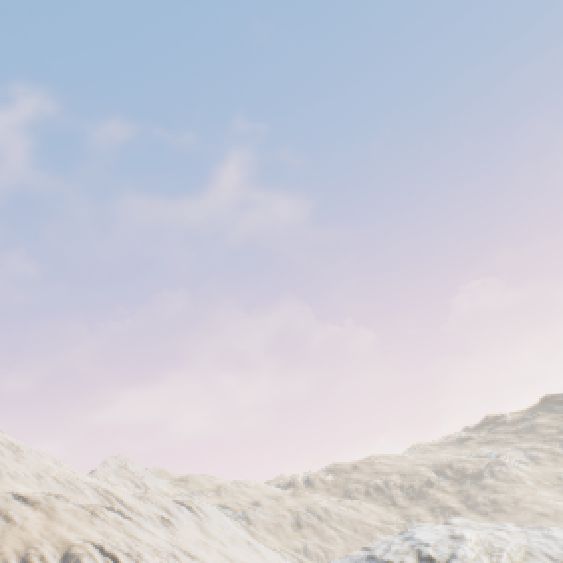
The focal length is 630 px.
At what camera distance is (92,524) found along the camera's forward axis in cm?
6221

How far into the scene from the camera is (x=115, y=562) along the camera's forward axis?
5407 cm

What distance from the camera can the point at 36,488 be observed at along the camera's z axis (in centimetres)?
7509

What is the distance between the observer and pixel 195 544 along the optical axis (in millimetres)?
78249

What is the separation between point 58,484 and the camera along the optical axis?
264 ft

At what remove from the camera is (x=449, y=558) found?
29.6m
